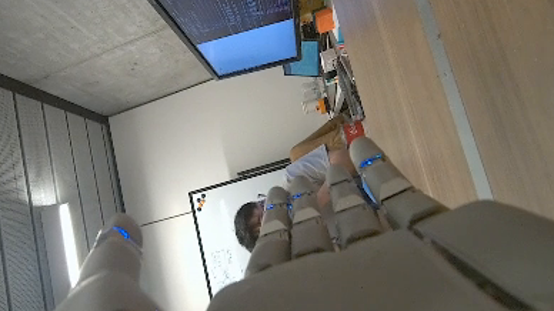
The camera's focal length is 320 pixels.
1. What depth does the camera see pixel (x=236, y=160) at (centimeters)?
232cm
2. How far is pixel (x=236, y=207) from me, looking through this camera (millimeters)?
2028mm
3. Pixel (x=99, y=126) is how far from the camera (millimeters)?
2317mm
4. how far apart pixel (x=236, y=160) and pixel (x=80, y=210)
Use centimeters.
110cm
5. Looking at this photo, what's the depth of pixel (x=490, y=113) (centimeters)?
22cm
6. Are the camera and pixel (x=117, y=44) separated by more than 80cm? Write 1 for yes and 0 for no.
1
